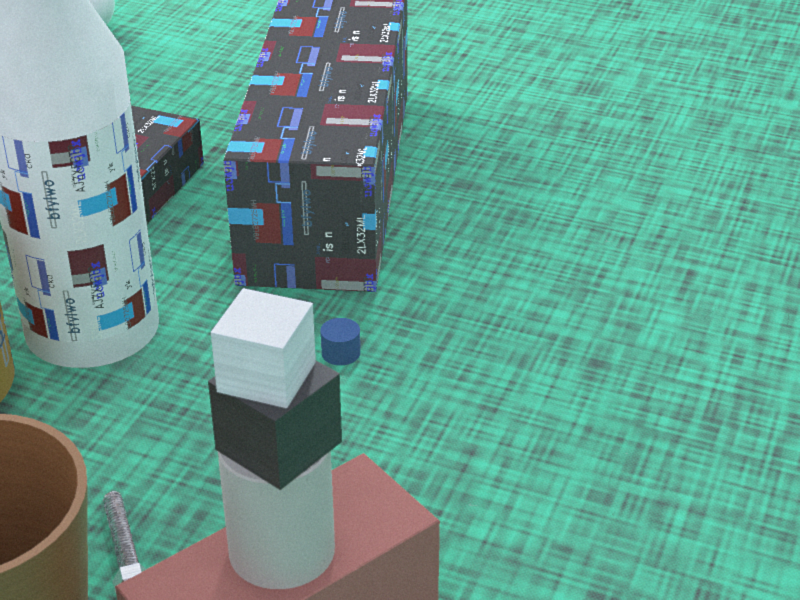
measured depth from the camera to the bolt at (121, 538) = 55.4 cm.
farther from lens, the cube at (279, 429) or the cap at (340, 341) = The cap.
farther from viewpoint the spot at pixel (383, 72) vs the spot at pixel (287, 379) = The spot at pixel (383, 72).
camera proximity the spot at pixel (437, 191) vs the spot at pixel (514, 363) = The spot at pixel (514, 363).
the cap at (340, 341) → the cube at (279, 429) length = 20.6 cm.
